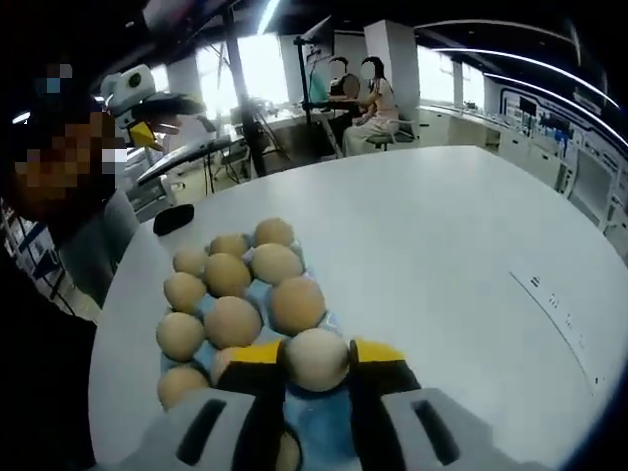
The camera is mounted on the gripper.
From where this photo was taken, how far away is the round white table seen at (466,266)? The round white table seen at (466,266) lies at roughly 19.2 cm from the camera.
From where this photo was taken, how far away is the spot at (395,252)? The spot at (395,252) lies at roughly 22.7 cm from the camera.
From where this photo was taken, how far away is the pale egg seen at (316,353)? The pale egg seen at (316,353) lies at roughly 9.6 cm from the camera.
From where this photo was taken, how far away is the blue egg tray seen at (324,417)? The blue egg tray seen at (324,417) lies at roughly 8.6 cm from the camera.
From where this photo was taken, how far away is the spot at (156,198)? The spot at (156,198) lies at roughly 135.7 cm from the camera.
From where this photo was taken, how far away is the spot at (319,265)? The spot at (319,265) lies at roughly 22.7 cm from the camera.
